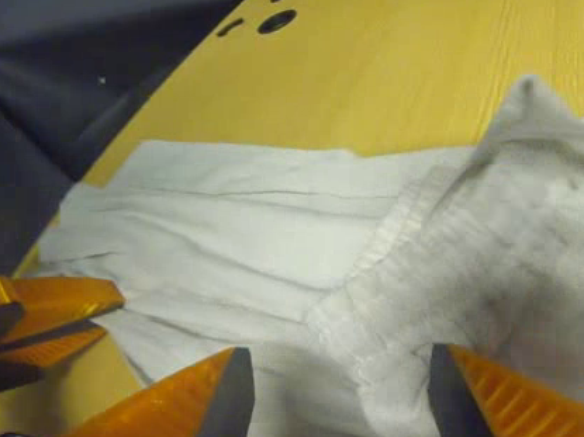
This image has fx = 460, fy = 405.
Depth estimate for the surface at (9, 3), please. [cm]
Roughly 65.6 cm.

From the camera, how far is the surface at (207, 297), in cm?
It's roughly 29.4 cm from the lens.

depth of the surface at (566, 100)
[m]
About 0.257 m from the camera.

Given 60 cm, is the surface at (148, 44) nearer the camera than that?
no

